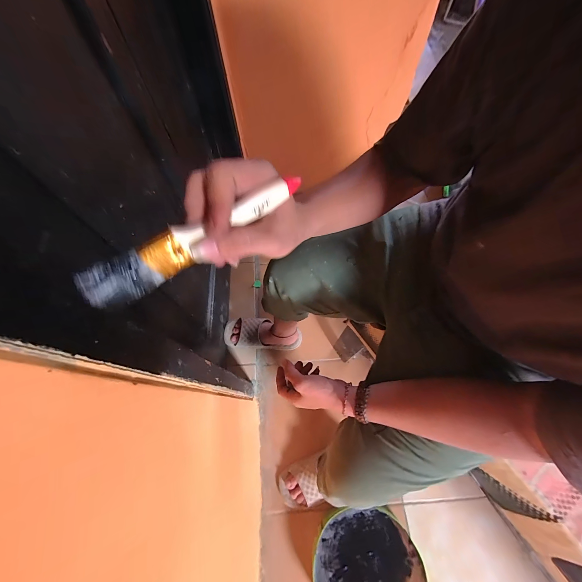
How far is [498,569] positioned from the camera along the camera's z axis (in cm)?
63.9

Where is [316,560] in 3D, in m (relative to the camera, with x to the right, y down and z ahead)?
(0.065, 0.703, 0.660)

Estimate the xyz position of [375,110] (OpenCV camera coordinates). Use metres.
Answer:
(0.292, -0.623, 0.876)

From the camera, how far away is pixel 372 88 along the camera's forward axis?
81.2cm

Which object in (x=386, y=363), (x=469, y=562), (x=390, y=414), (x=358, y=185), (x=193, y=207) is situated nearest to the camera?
(x=193, y=207)

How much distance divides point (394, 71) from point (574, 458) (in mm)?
1001

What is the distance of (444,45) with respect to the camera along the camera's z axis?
1623 millimetres

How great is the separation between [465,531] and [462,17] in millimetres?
2849

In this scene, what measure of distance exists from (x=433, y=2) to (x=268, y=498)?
140.6cm

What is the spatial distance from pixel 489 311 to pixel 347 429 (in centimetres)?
24.3

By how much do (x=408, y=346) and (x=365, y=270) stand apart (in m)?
0.140

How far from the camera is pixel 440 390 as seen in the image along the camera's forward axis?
322 mm

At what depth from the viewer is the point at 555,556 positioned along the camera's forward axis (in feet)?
1.323

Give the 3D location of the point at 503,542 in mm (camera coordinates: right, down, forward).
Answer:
(541, 642, 645)

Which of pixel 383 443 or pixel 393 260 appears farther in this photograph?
pixel 393 260

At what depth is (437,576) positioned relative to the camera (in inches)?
25.19

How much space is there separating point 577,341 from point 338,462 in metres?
0.297

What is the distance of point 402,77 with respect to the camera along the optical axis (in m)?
0.807

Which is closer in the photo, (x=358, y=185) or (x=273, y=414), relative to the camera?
(x=358, y=185)

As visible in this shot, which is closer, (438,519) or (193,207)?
(193,207)

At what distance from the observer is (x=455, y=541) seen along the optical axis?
0.656m

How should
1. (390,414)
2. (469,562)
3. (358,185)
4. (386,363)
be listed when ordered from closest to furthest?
(358,185), (390,414), (386,363), (469,562)

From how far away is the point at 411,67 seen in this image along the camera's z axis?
78.9 centimetres
